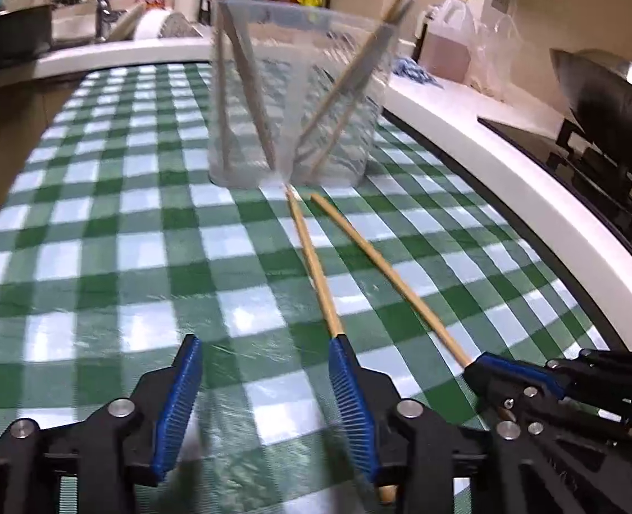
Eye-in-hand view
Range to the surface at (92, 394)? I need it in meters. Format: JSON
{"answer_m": 0.129}
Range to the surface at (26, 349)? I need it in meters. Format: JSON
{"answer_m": 0.131}
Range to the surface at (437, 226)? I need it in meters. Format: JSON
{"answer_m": 0.301}
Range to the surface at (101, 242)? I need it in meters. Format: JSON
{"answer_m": 0.200}
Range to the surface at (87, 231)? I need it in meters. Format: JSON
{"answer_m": 0.205}
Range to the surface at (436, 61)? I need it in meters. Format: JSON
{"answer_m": 0.733}
